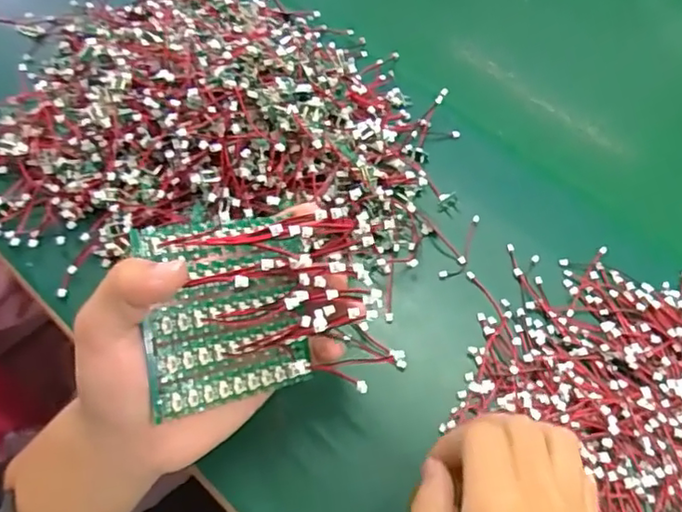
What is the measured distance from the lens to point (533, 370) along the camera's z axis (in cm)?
33.9

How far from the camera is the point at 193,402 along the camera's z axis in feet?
0.921

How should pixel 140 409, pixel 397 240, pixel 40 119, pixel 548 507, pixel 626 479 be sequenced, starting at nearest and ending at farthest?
1. pixel 548 507
2. pixel 140 409
3. pixel 626 479
4. pixel 397 240
5. pixel 40 119

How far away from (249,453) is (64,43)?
35.5 centimetres

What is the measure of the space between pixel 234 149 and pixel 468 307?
0.176 m

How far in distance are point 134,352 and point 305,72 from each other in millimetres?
223

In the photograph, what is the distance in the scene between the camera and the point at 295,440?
340mm

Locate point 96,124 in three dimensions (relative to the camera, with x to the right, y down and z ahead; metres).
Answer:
(-0.161, -0.087, 0.404)

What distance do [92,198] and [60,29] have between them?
184 mm

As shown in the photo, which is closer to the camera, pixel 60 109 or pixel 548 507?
pixel 548 507

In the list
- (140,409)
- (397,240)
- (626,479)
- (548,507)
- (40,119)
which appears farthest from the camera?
(40,119)

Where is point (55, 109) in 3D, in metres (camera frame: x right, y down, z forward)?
(-0.199, -0.102, 0.430)

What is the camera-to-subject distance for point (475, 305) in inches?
14.47

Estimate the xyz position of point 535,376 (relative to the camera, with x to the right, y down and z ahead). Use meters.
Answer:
(0.112, 0.070, 0.336)

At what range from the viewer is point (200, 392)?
0.927 feet

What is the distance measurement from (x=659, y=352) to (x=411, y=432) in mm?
153

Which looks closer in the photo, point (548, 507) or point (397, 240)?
point (548, 507)

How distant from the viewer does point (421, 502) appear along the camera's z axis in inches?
10.98

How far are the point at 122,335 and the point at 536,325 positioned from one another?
0.235 metres

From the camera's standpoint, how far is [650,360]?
1.102ft

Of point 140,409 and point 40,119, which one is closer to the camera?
point 140,409

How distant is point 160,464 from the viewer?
0.957ft

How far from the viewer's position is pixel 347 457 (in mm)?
335
